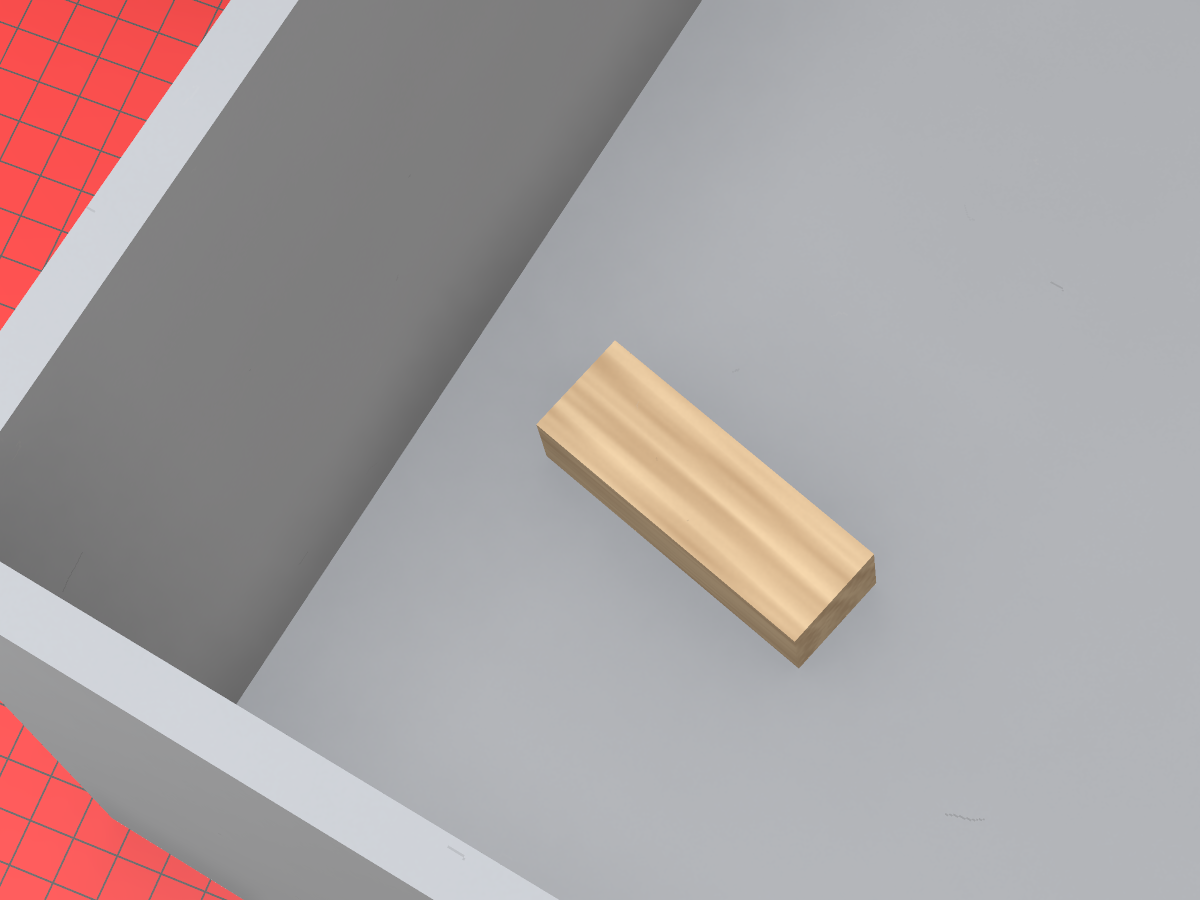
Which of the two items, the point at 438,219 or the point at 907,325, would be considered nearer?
the point at 438,219

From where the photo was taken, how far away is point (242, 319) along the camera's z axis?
0.589 m

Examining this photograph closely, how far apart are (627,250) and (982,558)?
9.0cm

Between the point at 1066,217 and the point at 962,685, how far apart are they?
9.2 centimetres

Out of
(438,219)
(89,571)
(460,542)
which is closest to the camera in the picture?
(89,571)

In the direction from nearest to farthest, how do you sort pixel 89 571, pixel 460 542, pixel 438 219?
1. pixel 89 571
2. pixel 438 219
3. pixel 460 542

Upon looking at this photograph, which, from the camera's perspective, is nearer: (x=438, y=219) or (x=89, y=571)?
(x=89, y=571)

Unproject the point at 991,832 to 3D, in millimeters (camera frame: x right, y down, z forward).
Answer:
(69, 68, 666)

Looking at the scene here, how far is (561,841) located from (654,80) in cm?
14.9

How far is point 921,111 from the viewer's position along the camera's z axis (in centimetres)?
71.1

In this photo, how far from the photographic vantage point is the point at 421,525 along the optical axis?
0.693 meters

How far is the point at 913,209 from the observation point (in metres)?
0.704

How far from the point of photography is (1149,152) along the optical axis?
0.704 meters

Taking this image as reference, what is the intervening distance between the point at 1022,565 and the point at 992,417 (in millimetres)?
29

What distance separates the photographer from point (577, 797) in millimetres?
674

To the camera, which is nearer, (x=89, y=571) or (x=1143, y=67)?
(x=89, y=571)

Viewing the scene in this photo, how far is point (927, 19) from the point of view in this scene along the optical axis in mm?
716

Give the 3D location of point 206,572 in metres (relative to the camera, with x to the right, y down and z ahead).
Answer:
(-0.066, 0.021, 0.635)

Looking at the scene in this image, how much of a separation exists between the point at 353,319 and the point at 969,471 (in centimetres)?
12.3

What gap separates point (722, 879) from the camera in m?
0.667

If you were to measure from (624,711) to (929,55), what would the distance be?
5.50 inches

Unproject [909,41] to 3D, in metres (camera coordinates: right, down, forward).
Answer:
(0.059, -0.078, 0.715)

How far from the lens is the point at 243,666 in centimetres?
67.8
